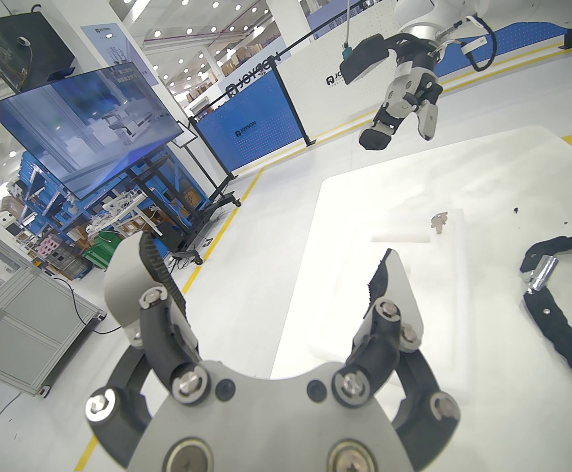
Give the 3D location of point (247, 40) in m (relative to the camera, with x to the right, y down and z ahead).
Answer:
(-0.543, -4.099, 4.190)

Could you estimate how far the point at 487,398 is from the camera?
21.1 centimetres

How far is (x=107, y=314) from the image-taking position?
8.253 feet

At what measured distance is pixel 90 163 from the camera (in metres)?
1.59

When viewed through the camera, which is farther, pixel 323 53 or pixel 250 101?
pixel 250 101

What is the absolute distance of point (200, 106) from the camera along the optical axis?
3.47 meters

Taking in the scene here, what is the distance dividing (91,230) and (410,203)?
3.03 meters

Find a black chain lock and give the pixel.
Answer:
[548,319]

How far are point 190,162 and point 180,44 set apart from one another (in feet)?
10.91

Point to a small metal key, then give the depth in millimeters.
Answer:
(438, 220), 377 millimeters

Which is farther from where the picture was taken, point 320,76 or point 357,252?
point 320,76

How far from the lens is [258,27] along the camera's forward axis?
4.26m

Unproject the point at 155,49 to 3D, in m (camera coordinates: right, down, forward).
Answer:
(-2.371, -3.801, 4.002)

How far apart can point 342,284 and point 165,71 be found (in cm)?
534.9

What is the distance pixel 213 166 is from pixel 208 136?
46.9cm

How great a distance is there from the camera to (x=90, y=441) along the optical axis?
1.20 metres

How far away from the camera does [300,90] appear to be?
104.16 inches

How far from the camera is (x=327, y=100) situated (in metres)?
2.66
